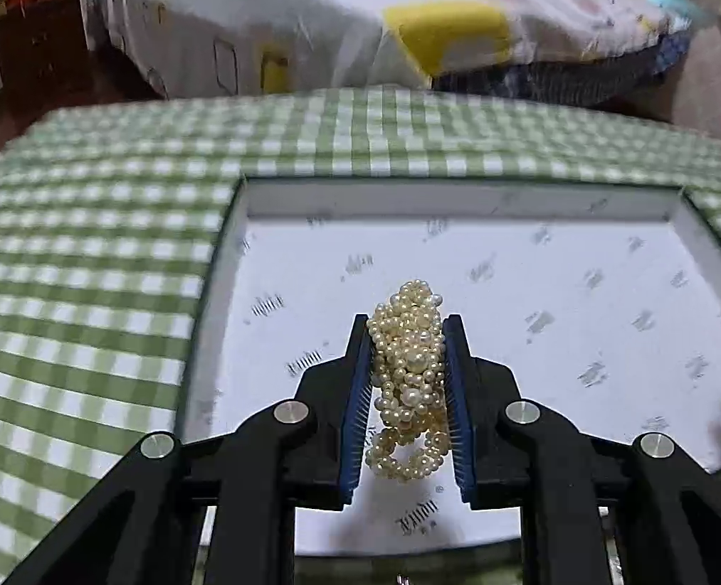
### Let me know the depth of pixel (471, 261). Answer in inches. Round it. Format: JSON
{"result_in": 10}

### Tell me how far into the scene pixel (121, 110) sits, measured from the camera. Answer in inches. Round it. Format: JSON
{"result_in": 17}

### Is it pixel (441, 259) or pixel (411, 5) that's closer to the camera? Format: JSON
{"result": "pixel (441, 259)"}

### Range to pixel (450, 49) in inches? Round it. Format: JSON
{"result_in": 18}

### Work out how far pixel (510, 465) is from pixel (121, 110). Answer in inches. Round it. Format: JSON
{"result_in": 21}

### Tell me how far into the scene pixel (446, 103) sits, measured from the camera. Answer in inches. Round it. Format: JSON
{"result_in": 17}

